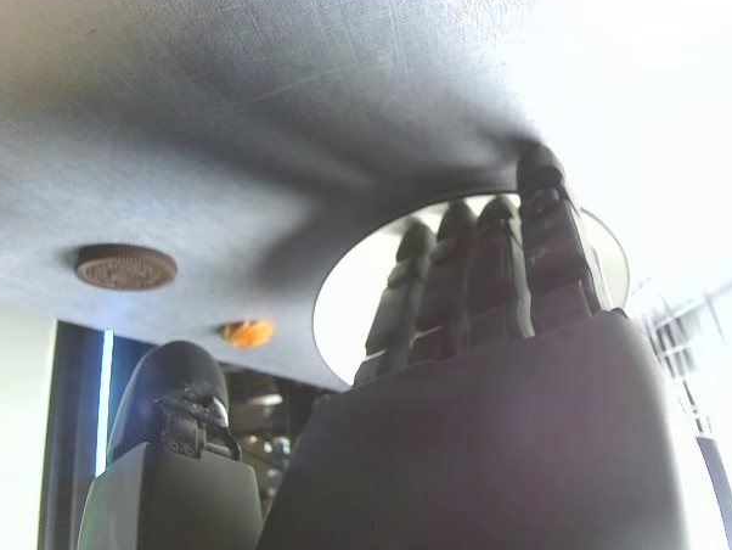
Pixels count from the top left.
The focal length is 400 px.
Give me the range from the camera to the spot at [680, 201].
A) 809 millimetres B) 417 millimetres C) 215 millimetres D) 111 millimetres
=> C)
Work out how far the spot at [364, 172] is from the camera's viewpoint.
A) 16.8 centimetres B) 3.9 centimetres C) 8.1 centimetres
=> A)
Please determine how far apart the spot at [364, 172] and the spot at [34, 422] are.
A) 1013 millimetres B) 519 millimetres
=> B)
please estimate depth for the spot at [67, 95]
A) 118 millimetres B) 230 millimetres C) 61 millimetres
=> A)
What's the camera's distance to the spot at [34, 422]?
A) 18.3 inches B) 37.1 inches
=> A)
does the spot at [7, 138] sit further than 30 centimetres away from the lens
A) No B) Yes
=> A)
